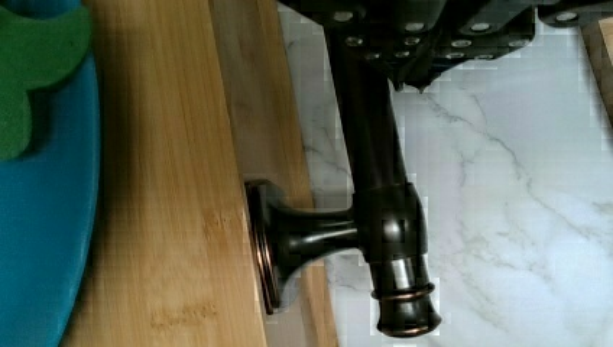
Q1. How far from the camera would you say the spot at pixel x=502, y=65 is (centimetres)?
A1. Approximately 22.3 cm.

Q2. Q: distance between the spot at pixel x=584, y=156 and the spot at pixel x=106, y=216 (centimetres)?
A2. 20.8 cm or so.

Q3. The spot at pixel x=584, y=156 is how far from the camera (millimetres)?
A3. About 214 mm.

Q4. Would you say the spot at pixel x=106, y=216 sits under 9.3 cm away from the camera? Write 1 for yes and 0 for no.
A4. 0

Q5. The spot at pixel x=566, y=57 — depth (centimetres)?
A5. I'd say 21.7 cm.

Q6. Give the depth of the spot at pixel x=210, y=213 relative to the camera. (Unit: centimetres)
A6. Looks like 12.8 cm.

